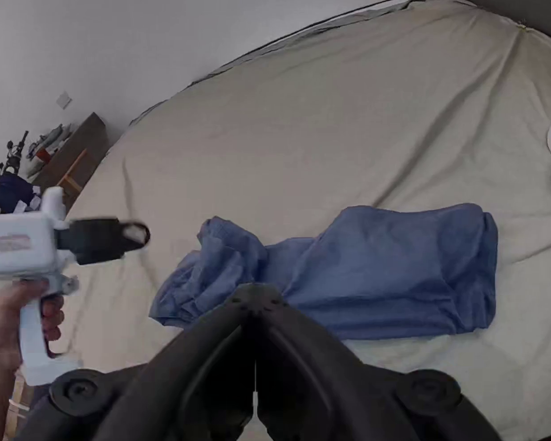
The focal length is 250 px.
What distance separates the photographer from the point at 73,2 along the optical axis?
2.462ft

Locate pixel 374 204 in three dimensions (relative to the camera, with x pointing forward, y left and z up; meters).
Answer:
(0.328, -0.135, 0.019)

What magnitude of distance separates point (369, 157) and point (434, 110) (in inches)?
6.19

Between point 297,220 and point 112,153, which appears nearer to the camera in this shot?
point 297,220

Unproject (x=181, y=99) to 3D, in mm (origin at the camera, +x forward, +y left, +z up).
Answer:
(1178, 501, 641)

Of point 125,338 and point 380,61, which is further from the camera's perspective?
point 380,61

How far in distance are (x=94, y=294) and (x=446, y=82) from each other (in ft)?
2.952

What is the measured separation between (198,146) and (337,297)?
0.599 meters

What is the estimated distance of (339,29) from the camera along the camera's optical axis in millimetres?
781

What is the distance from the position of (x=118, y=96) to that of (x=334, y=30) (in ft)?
4.703

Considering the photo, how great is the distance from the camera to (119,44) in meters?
1.047

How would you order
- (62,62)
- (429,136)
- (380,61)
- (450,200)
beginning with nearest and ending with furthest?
(450,200), (429,136), (380,61), (62,62)

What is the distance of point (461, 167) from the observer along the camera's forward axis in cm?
28.7

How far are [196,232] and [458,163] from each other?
0.452m

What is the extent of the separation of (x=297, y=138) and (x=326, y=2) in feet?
3.232

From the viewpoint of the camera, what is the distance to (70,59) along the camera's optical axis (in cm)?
106.6

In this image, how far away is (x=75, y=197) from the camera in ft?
4.293

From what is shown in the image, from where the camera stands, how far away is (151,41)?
3.458 feet

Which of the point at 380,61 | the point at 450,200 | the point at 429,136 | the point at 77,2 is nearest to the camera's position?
the point at 450,200

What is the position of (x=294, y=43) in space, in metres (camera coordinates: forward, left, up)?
(0.886, -0.096, 0.734)

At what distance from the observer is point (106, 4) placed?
82.0 cm

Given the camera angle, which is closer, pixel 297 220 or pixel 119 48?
pixel 297 220

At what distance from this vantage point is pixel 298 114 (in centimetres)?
53.9
